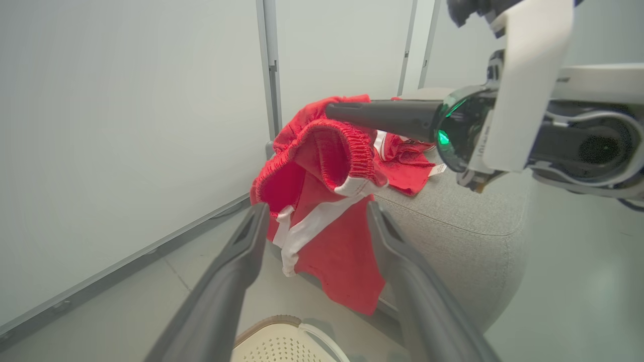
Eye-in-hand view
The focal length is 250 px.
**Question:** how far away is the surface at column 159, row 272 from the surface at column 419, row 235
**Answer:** The distance separating the surface at column 419, row 235 and the surface at column 159, row 272 is roughly 724 mm.

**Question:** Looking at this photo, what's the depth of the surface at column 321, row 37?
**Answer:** The scene depth at the surface at column 321, row 37 is 923 mm.

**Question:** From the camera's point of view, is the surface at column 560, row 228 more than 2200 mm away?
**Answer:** Nope

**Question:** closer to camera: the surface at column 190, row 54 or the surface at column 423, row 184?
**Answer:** Between the surface at column 423, row 184 and the surface at column 190, row 54, the nearer to the camera turns out to be the surface at column 423, row 184.

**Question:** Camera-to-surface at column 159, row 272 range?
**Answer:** The camera sees the surface at column 159, row 272 at a depth of 702 mm.

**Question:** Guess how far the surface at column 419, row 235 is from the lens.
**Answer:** The distance between the camera and the surface at column 419, row 235 comes out to 401 mm.

